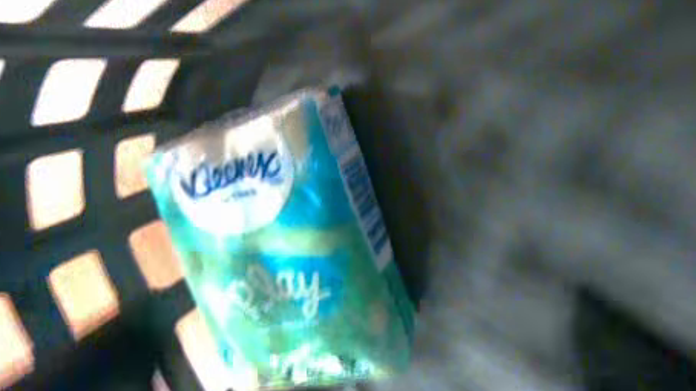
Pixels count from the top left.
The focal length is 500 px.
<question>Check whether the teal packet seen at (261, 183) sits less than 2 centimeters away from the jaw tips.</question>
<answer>No</answer>
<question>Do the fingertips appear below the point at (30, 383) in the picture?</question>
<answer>No</answer>
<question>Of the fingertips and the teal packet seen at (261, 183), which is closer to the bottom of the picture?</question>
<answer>The fingertips</answer>
